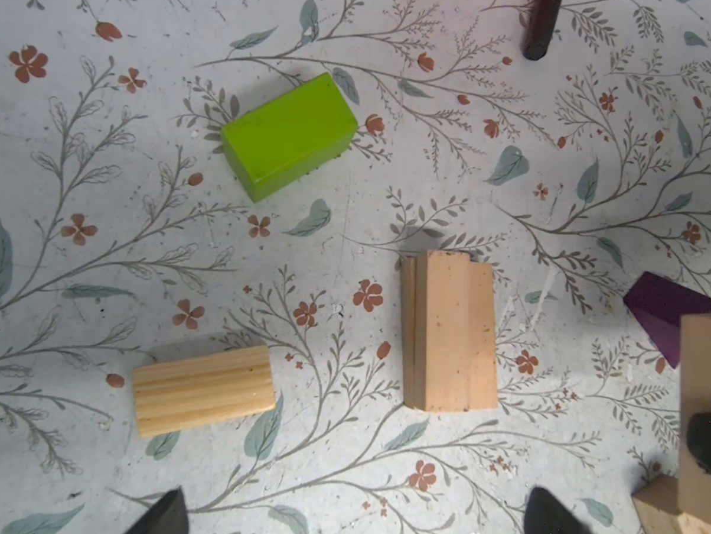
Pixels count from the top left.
The spot at (201, 391) — depth, in millimeters? Number only.
181
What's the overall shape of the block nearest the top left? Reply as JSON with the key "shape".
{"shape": "rectangular block"}
What's the as-the-crow-flies distance from the lime-green brick at (287, 136) to the spot at (201, 391), in millimeters? Number only.
118
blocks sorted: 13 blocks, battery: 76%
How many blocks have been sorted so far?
13 blocks
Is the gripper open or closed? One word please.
Open
the point at (515, 35) further than 200 mm from cam
Yep
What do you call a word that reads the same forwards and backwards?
It's called a palindrome.
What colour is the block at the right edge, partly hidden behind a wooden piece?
The block is purple.
Estimate the distance between the camera and the lime-green brick at (287, 136). Answer in millimeters. Number only.
193
